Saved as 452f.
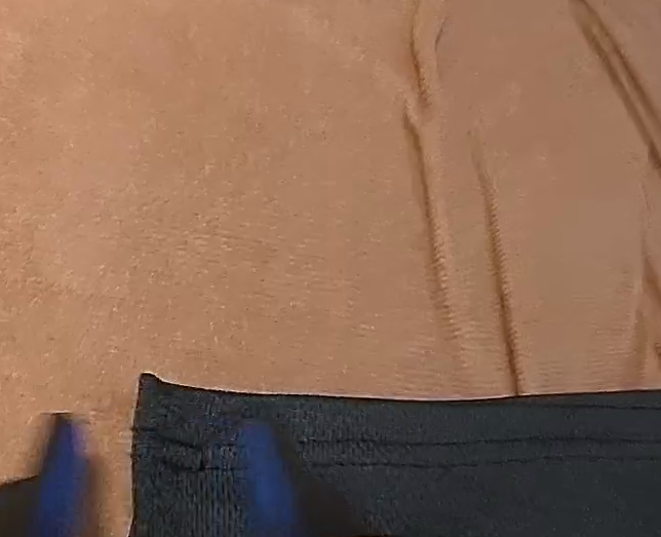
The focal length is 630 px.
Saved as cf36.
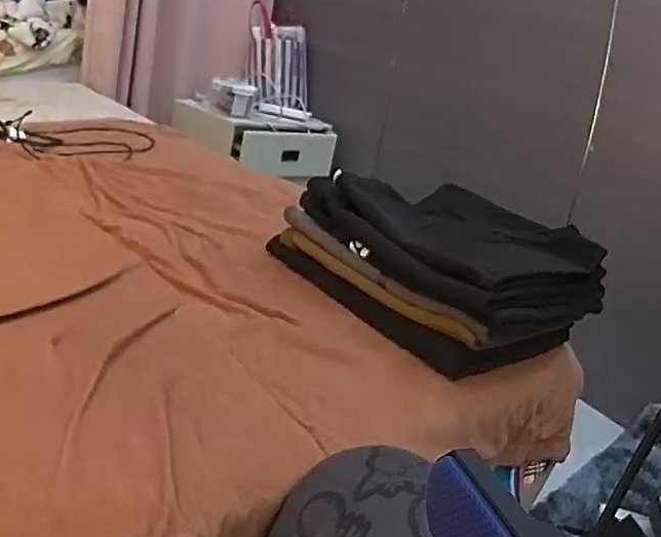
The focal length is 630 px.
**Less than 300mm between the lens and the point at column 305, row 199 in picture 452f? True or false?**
True

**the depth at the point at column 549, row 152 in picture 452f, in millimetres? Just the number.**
227

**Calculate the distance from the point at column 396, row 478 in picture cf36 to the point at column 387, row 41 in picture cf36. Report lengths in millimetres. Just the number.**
1726

